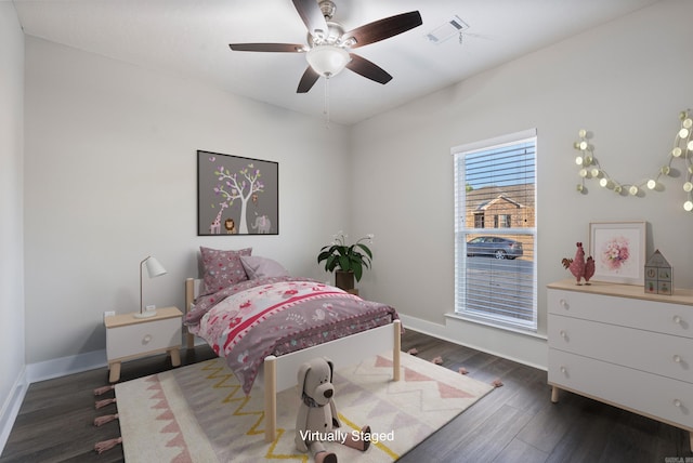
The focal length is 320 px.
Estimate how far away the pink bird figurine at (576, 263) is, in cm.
227.3
